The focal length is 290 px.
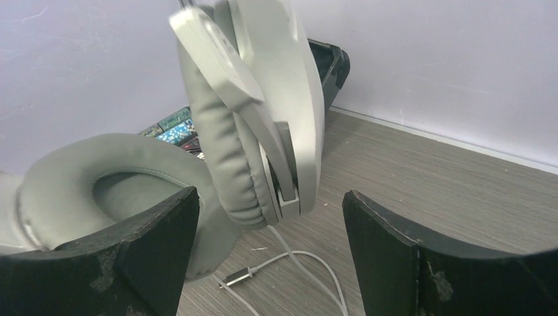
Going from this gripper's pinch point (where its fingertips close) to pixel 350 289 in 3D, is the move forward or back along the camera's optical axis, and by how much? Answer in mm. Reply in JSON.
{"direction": "forward", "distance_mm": 204}

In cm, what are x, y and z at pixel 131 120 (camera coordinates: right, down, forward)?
(-37.0, -10.6, 72.6)

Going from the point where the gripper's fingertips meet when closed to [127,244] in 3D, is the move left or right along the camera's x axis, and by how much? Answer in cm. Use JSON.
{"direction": "left", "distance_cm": 3.8}

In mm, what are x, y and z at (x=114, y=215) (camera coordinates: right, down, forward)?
(-86, 29, 150)

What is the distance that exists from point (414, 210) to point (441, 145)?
0.478 feet

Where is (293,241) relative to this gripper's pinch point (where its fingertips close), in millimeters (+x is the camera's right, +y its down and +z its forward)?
(30, 99, 268)

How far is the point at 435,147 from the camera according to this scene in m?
0.480

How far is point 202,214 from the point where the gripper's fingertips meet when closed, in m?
0.038

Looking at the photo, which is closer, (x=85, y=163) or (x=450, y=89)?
(x=85, y=163)

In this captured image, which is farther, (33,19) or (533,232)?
(33,19)

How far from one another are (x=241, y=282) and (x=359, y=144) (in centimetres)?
31.4

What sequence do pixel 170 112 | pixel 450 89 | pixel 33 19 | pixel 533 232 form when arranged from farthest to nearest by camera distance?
1. pixel 170 112
2. pixel 33 19
3. pixel 450 89
4. pixel 533 232

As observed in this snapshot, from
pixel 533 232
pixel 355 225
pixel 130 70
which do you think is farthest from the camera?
pixel 130 70

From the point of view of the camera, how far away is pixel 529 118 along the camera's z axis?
40.9 centimetres

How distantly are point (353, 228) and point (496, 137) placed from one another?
1.521 ft

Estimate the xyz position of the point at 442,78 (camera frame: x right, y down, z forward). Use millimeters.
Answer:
(267, -134, 452)

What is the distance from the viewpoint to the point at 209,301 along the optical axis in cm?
38.3

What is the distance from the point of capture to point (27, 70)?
54.1 cm

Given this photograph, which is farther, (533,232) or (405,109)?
(405,109)

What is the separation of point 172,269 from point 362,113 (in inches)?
22.16

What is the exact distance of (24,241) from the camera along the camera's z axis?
0.125 metres

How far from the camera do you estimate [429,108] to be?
19.70 inches

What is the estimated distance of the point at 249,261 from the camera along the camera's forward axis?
0.411 meters

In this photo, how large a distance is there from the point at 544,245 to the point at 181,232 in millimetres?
431

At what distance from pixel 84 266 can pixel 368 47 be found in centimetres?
53.3

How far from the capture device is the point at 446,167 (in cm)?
44.9

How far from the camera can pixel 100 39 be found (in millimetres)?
611
